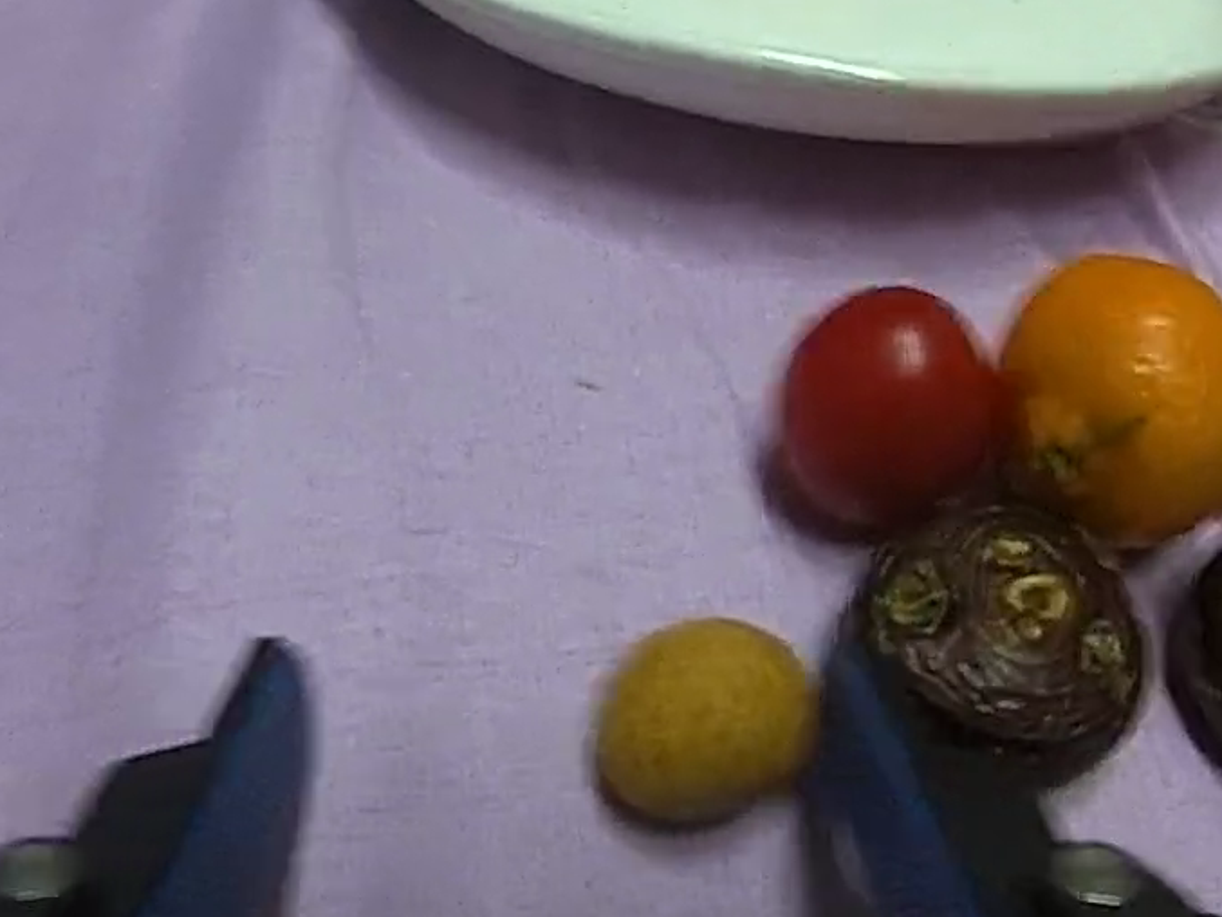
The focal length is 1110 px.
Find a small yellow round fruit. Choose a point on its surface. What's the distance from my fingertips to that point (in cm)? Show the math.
Where the fingertips would meet: pixel (557, 662), depth ≈ 13.1 cm
Small yellow round fruit: pixel (715, 706), depth ≈ 11.6 cm
Ahead = object depth - fingertip depth = 11.6 - 13.1 = -1.5 cm
Right of the fingertips ≈ 1.7 cm
Down from the fingertips ≈ 0.1 cm
Distance = √(ahead² + right² + down²) = √((-1.5)² + 1.7² + 0.1²) = 2.3 cm
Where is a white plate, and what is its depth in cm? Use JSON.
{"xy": [975, 6], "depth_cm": 23.1}
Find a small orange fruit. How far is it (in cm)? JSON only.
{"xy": [1136, 379], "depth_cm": 12.6}
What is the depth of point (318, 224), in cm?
19.3
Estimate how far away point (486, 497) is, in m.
0.156
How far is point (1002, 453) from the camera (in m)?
0.138
